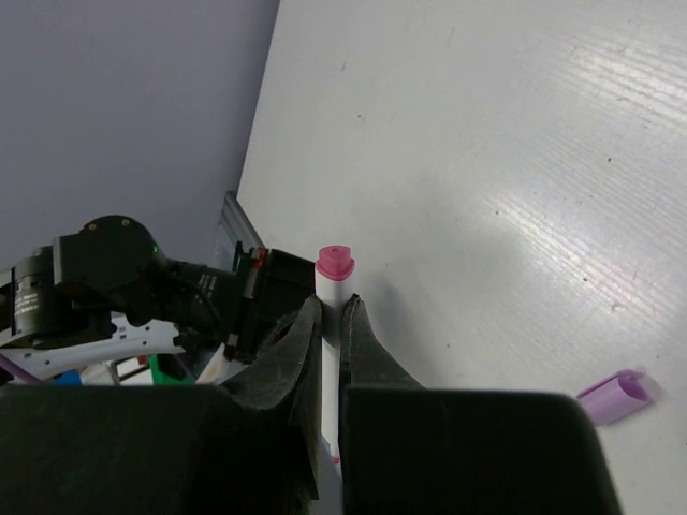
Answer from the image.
Prompt: Find the distance between the pink cap at (x=335, y=263) and the camera.
[A] 0.215 metres [B] 0.350 metres [C] 0.133 metres
Response: C

Prompt: How wide is the pink cap at (x=335, y=263), so I know how far to open the claw?
[A] 0.026 metres [B] 0.012 metres
Response: B

Prompt: What distance separates the pink cap at (x=335, y=263) from the lilac cap at (x=616, y=396)?
[A] 0.215 metres [B] 0.124 metres
Response: A

